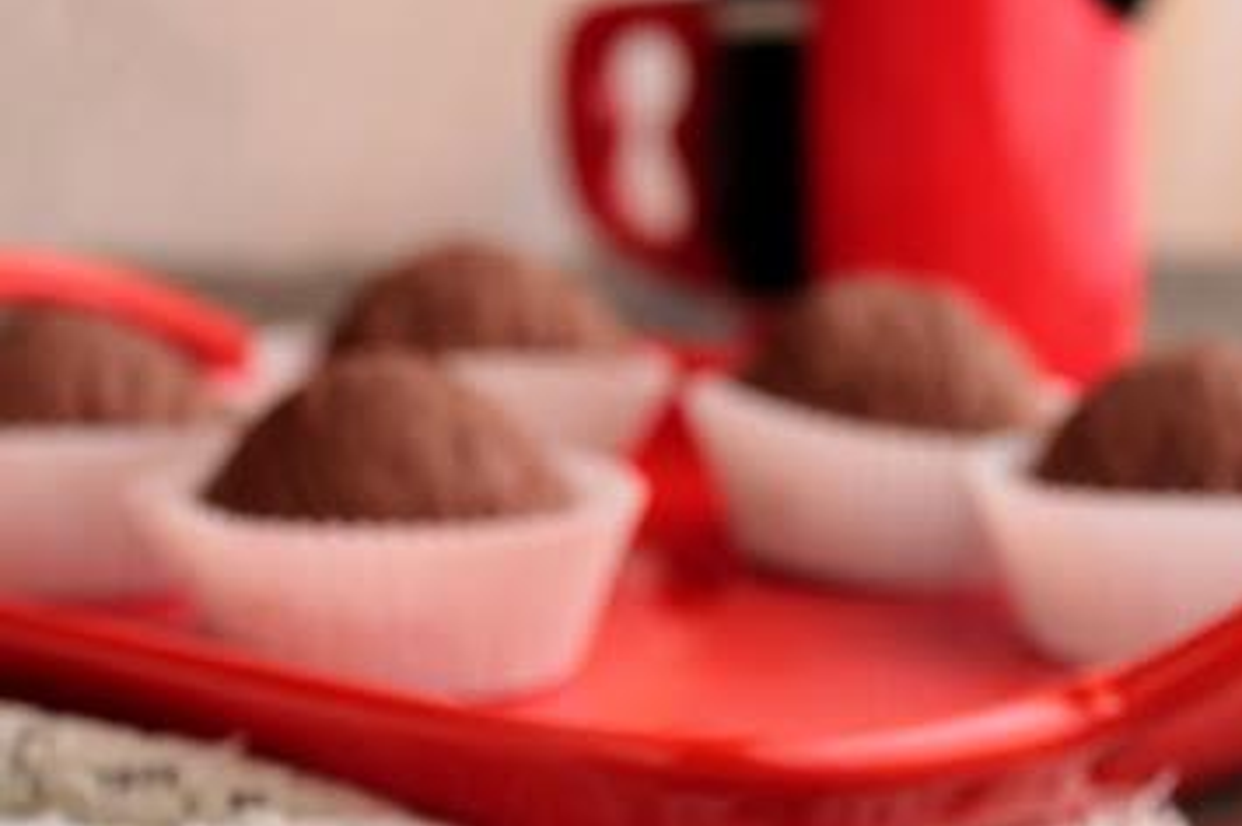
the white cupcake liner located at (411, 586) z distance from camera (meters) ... 0.631
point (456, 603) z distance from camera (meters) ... 0.633
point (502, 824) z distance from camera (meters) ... 0.604
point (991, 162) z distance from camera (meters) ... 0.789
